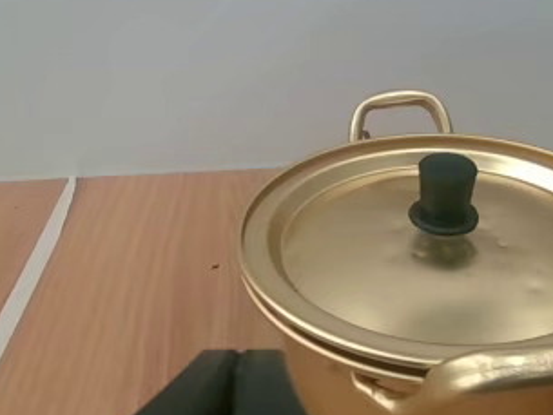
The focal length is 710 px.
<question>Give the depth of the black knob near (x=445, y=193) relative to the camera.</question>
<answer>The depth is 10.6 inches.</answer>
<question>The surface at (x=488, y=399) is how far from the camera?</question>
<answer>I'd estimate 8.9 inches.</answer>
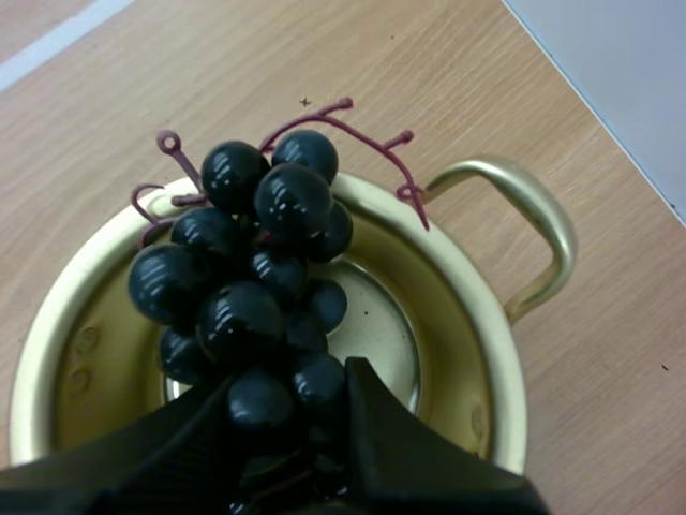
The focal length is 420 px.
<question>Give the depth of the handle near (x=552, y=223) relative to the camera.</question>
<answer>The depth is 4.7 inches.</answer>
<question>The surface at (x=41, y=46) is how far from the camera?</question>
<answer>I'd estimate 8.6 inches.</answer>
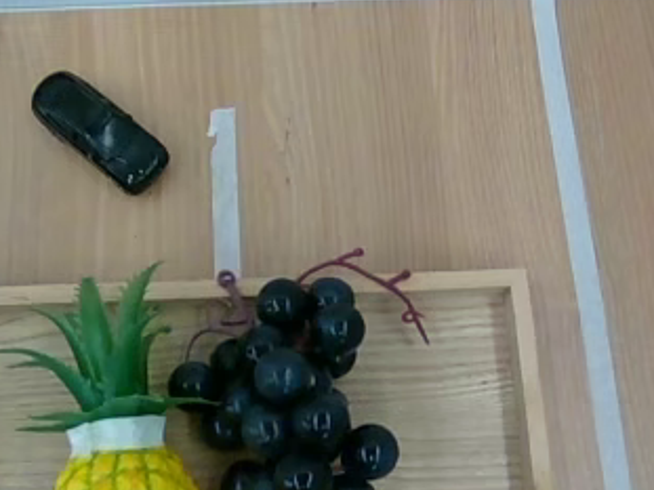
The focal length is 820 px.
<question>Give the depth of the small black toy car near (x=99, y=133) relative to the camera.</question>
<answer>The depth is 14.6 inches.</answer>
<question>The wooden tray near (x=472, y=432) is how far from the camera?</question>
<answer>I'd estimate 13.5 inches.</answer>
